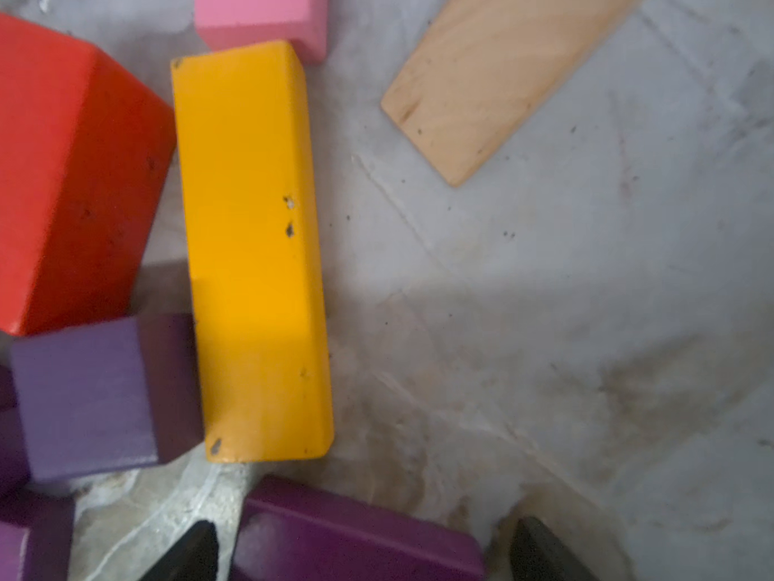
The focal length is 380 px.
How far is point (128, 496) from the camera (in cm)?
11.1
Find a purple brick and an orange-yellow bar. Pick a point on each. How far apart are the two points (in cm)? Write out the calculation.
Purple brick: at (107, 381), depth: about 7.8 cm
Orange-yellow bar: at (242, 89), depth: about 8.6 cm
Difference in the image plane: about 6.5 cm
Depth difference = 8.6 - 7.8 = 0.8 cm
Distance = sqrt(difference in the image plane^2 + depth difference^2) = sqrt(6.5^2 + 0.8^2) = 6.5 cm
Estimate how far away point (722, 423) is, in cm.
9.0
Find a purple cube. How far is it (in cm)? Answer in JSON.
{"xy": [358, 577], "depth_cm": 8.9}
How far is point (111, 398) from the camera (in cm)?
7.8
